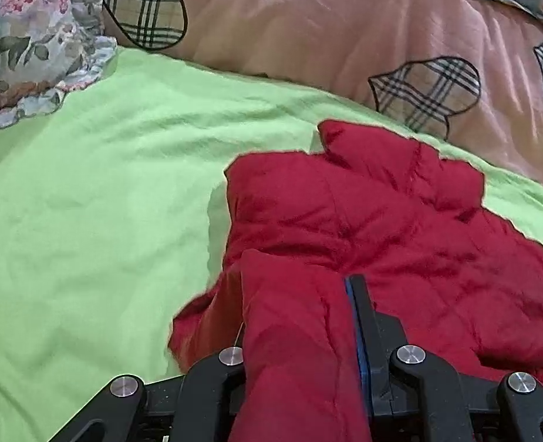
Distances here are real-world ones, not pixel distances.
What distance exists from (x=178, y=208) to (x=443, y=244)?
0.941 ft

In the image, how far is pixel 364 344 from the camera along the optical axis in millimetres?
89

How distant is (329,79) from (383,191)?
266mm

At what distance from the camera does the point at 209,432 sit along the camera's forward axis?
6.2 centimetres

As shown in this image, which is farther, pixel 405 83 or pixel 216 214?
pixel 405 83

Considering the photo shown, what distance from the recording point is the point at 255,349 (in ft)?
0.285

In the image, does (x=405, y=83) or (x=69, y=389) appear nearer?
(x=69, y=389)

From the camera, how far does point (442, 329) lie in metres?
0.283

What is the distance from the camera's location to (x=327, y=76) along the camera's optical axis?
1.740ft

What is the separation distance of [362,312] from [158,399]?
0.200 ft

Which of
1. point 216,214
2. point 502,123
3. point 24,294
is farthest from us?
point 502,123

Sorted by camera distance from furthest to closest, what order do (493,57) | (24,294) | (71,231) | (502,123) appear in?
(502,123) → (493,57) → (71,231) → (24,294)

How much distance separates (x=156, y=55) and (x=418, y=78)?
0.420 metres

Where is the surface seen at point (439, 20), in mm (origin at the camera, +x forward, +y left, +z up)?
(443, -247, 300)

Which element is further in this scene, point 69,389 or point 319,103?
point 319,103

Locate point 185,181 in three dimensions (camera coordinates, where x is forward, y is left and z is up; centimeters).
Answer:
(43.2, 10.5, 4.6)

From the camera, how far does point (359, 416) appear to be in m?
0.072

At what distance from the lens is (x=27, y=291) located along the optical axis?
281 millimetres

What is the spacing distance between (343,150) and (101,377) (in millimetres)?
383

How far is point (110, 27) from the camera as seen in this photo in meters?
0.494

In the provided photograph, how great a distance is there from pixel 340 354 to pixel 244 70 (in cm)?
52.9

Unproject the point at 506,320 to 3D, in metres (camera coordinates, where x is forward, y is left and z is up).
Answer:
(0.305, -0.234, -0.108)

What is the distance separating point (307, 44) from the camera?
1.608 feet
